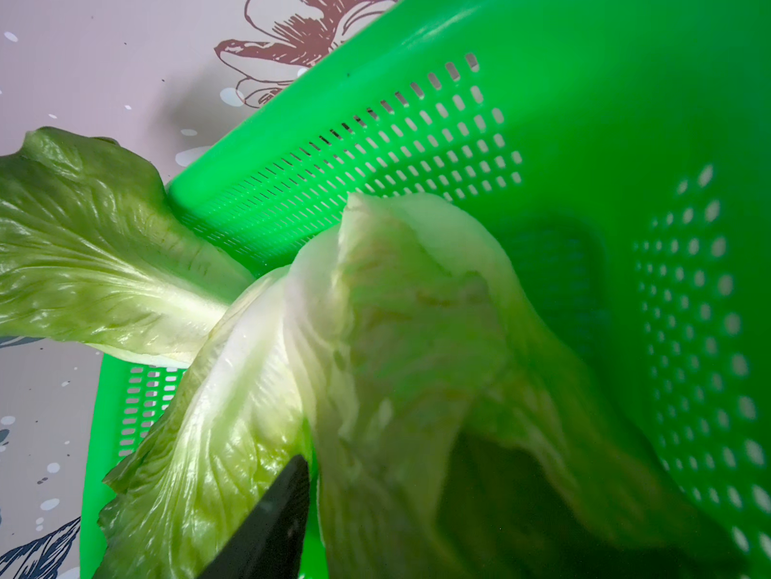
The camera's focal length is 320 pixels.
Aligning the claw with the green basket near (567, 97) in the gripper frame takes 0.058 m to the right and 0.092 m up.
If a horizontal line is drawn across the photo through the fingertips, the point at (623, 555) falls below it.
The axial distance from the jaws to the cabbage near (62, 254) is 0.101 m.
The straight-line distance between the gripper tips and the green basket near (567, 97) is 0.124 m.
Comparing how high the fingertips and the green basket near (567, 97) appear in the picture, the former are lower.
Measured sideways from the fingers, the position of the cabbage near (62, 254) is 0.180 m to the left.
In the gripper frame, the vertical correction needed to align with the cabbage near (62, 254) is 0.024 m up.
